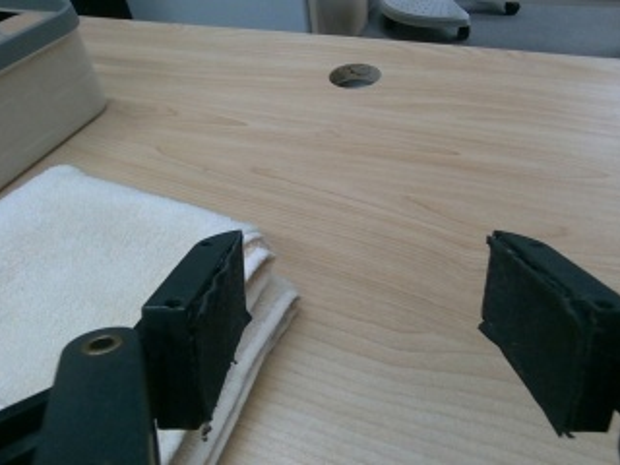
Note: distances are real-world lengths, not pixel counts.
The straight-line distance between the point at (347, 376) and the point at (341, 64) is 322 millimeters.
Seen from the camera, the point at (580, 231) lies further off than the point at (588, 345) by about 175 millimeters.
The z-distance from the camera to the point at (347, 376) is 196 millimeters.
